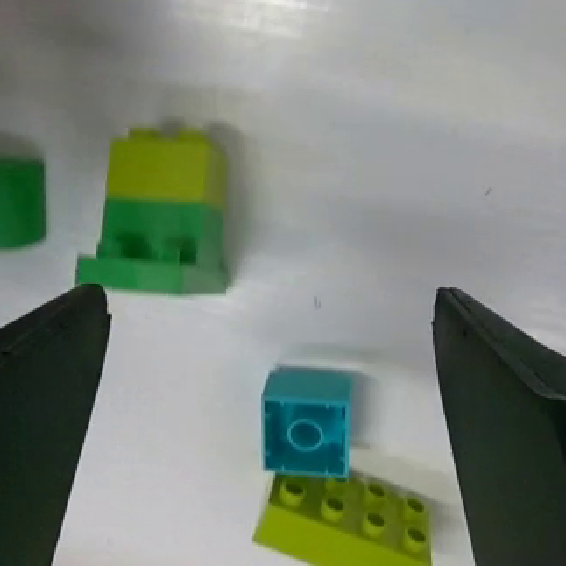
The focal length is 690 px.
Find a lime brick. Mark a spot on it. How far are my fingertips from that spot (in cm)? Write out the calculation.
Where the fingertips would meet: pixel (266, 302), depth ≈ 14.9 cm
Lime brick: pixel (156, 167), depth ≈ 21.6 cm
Ahead = object depth - fingertip depth = 21.6 - 14.9 = 6.7 cm
Right of the fingertips ≈ -3.7 cm
Down from the fingertips ≈ -3.4 cm
Total distance = sqrt(ahead^2 + right^2 + down^2) = sqrt(6.7^2 + (-3.7)^2 + (-3.4)^2) = 8.4 cm
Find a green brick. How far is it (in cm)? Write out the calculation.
Location: (354, 526)
Edge pixels: (268, 495), (431, 555)
Apparent span = sqrt((431 - 268)^2 + (555 - 495)^2) = 174 px
Actual span ≈ 6.3 cm
Distance = focal length * actual span / apparent span = 690 * 6.3 / 174 = 25.0 cm
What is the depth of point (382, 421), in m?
0.27
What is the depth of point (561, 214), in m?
0.23
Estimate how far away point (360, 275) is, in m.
0.25
